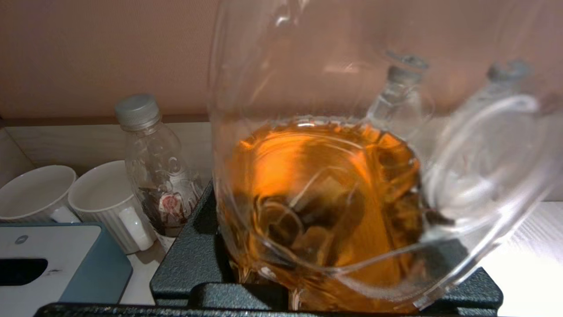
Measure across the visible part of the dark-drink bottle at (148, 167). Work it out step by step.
Physical size: about 5.5 cm
Endpoints: (129, 179), (181, 150)
Size in pixels = sqrt((181 - 129)^2 + (179 - 150)^2) = 60 px
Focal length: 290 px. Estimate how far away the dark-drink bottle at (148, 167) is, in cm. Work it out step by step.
Depth = focal length * physical size / size in pixels = 290 * 5.5 / 60 = 26.6 cm
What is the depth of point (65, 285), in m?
0.26
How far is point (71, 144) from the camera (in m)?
0.37
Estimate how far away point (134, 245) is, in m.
0.34
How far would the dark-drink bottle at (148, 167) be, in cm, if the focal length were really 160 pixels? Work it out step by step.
Depth = focal length * physical size / size in pixels = 160 * 5.5 / 60 = 14.7 cm
